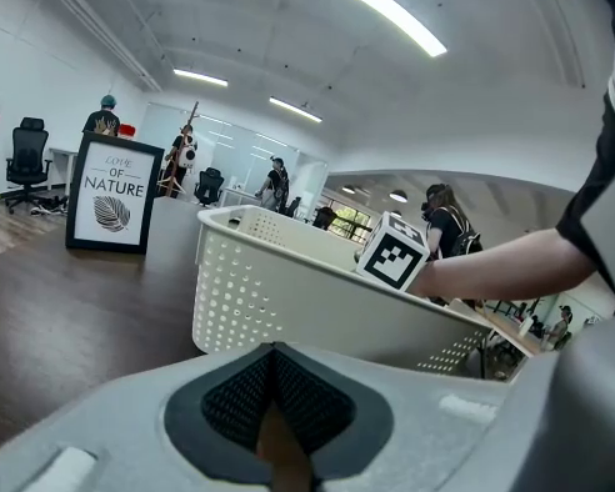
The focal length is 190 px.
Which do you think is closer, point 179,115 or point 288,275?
point 288,275

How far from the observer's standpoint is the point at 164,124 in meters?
3.35

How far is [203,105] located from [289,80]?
7.056 feet

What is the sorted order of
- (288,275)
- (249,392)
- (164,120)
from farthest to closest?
(164,120) > (288,275) > (249,392)

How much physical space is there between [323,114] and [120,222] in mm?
5273

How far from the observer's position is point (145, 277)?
225 millimetres

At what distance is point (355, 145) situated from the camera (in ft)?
14.07

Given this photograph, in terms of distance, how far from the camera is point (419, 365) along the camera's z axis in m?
0.18

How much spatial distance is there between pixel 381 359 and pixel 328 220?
4.09m

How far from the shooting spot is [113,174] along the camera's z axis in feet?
0.69

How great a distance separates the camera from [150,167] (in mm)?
258

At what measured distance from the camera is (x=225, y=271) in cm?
13.7

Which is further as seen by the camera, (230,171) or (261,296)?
(230,171)

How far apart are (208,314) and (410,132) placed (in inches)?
161.99

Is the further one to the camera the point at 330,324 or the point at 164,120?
the point at 164,120

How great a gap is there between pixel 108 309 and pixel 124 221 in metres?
0.18

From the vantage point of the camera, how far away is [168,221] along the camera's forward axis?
0.48 metres

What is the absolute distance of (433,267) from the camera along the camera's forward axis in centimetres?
24.8

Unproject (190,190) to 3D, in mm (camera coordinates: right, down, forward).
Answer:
(-2779, -1384, 3933)

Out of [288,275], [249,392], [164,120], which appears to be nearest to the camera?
[249,392]

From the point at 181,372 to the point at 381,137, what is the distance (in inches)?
180.22

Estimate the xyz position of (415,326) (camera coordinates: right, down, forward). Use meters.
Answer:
(0.104, 0.074, 0.163)

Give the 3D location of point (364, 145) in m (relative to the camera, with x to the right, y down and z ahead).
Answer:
(1.342, -2.276, 4.051)
